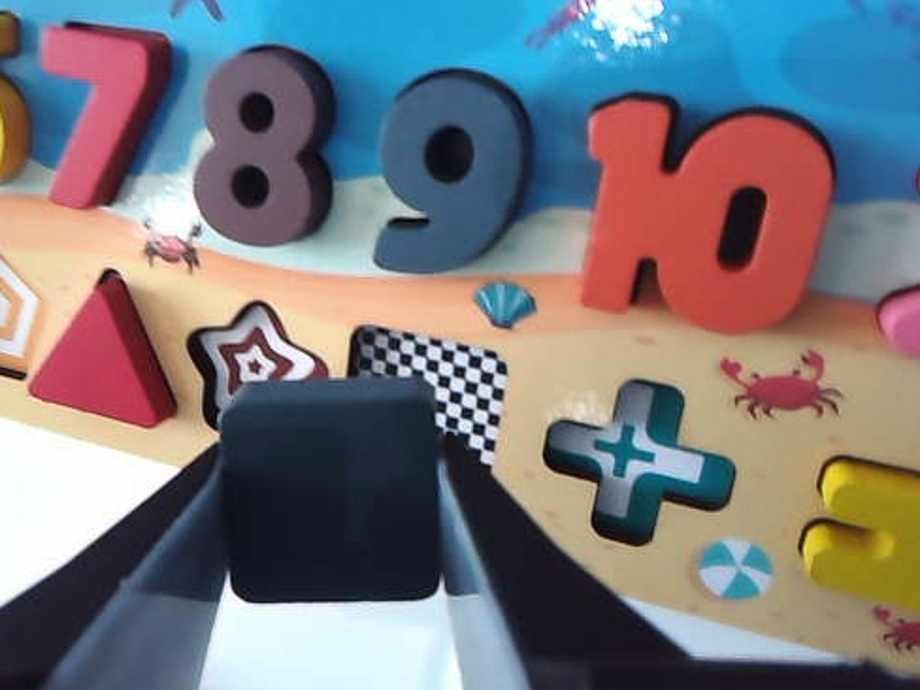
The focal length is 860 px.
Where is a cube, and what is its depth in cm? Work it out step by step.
Pixel: (332, 491)
Edges: (328, 379), (335, 601)
Span in pixels = √((335 − 328)² + (601 − 379)²) = 222 px
True span ≈ 3.4 cm
Distance from the camera = focal length × true span / span in pixels = 860 × 3.4 / 222 = 13.2 cm
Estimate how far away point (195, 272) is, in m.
0.19
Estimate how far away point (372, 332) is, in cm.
18.2
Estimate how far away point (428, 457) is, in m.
0.13
